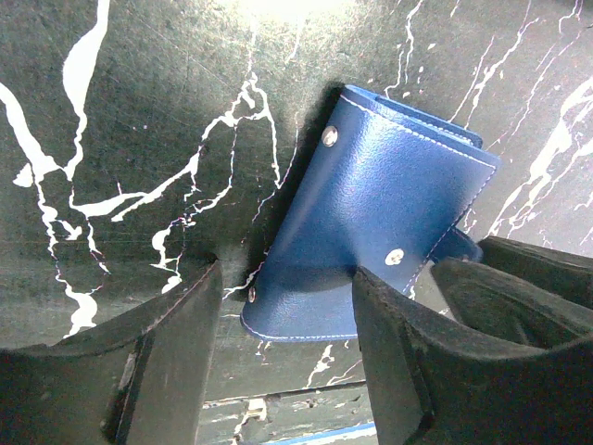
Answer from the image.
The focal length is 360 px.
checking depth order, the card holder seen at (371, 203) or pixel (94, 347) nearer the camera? pixel (94, 347)
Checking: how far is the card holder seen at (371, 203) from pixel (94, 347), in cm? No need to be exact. 9 cm
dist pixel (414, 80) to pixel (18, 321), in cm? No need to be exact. 17 cm
